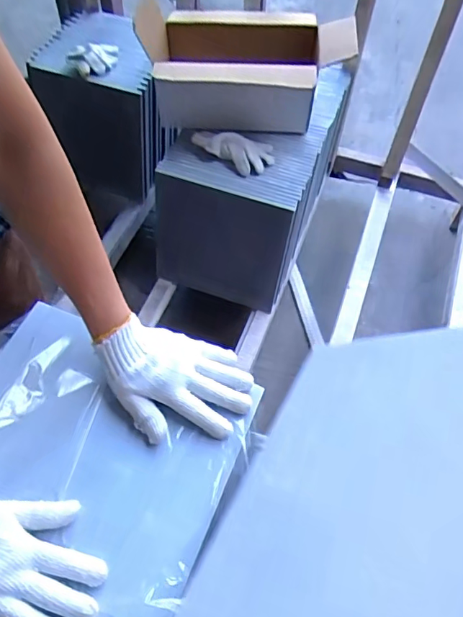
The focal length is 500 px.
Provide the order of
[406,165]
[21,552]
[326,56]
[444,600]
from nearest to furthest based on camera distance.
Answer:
[444,600]
[21,552]
[326,56]
[406,165]

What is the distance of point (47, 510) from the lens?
0.479 metres

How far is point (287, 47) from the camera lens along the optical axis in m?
1.212

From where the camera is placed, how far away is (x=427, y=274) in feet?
5.104

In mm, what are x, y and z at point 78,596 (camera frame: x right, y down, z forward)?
(-137, 259, 442)

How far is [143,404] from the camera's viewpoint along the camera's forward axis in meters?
0.539

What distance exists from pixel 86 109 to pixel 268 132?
54.7cm

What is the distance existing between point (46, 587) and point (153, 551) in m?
0.099

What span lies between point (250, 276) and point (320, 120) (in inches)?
15.92

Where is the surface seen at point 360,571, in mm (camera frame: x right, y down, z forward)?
(86, 174, 331)

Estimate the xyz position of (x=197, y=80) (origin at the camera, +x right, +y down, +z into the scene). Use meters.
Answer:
(-0.068, -0.457, 1.020)

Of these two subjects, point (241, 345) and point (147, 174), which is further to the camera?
point (147, 174)

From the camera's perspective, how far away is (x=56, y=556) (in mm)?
454

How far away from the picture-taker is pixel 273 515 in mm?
409

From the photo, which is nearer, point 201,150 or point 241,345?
point 201,150

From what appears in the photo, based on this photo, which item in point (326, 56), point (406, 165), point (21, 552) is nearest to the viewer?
point (21, 552)

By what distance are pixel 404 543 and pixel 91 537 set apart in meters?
0.297

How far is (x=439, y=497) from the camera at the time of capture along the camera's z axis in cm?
33.1

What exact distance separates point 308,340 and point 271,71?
718 millimetres

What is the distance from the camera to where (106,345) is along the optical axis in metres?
0.541

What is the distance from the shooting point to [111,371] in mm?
543

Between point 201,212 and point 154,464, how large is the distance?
698mm

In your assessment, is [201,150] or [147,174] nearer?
[201,150]
